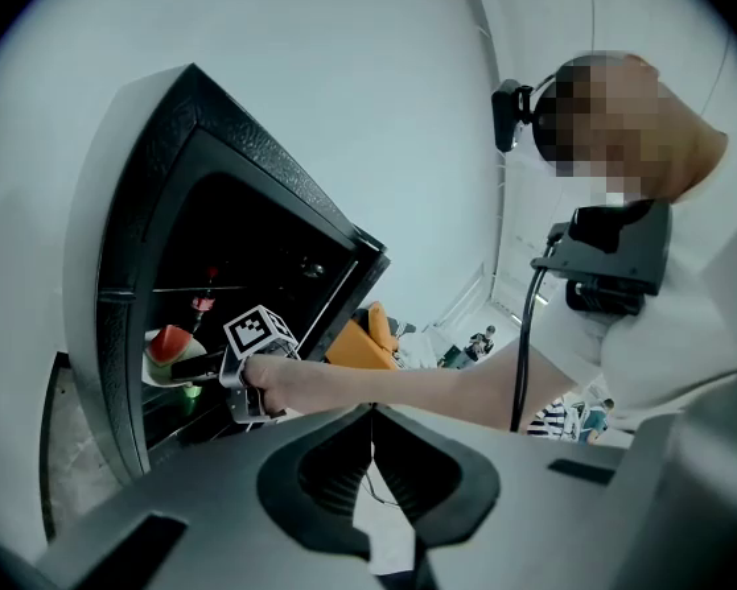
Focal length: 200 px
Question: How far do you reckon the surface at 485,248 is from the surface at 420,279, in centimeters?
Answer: I'd say 168.3 cm.

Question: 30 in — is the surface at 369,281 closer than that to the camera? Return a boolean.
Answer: True

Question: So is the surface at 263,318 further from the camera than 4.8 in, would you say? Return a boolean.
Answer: True

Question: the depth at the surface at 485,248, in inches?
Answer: That's 116.4 in.

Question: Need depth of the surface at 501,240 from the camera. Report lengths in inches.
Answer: Depth: 122.1 in.

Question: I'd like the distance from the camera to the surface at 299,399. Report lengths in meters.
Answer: The surface at 299,399 sits about 0.234 m away.

